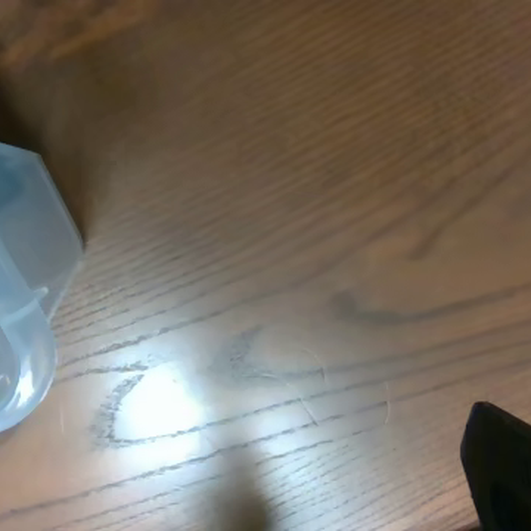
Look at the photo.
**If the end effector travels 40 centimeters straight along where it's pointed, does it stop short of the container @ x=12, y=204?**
No

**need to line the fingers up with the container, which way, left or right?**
left

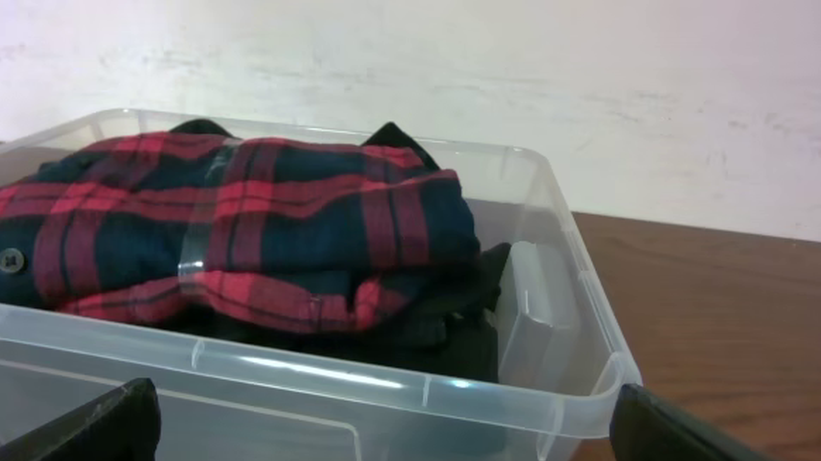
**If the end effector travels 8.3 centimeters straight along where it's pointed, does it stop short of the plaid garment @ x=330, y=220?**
Yes

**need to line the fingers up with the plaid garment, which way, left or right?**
left

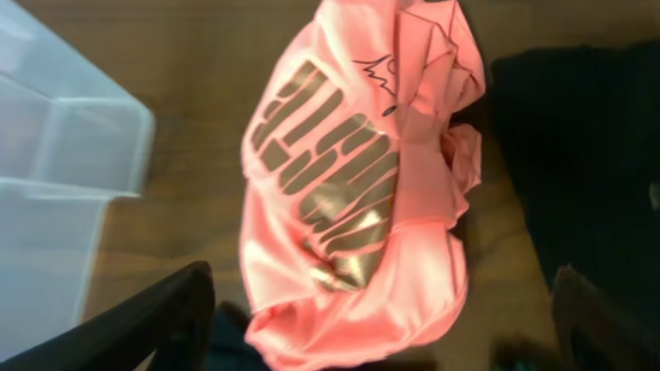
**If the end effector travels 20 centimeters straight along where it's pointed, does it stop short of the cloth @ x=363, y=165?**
No

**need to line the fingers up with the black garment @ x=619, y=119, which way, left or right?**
right

